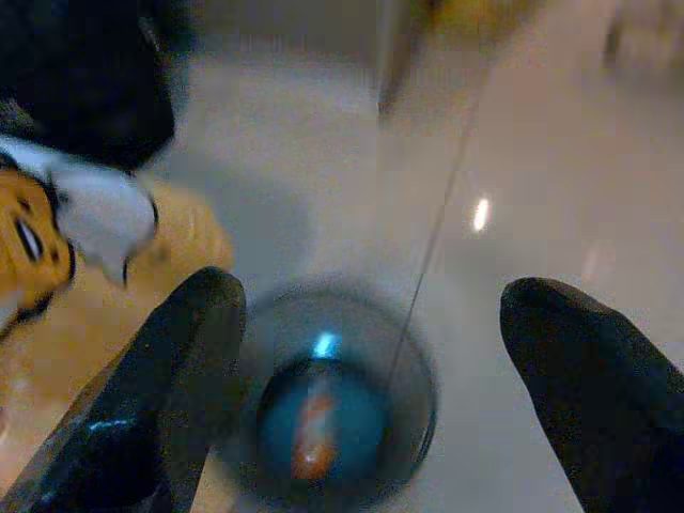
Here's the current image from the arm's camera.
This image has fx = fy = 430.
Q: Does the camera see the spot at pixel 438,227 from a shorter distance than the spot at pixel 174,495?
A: Nope.
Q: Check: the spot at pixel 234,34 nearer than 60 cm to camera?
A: Nope.
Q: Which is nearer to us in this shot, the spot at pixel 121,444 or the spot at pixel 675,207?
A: The spot at pixel 121,444.
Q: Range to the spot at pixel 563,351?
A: 7.8 cm.
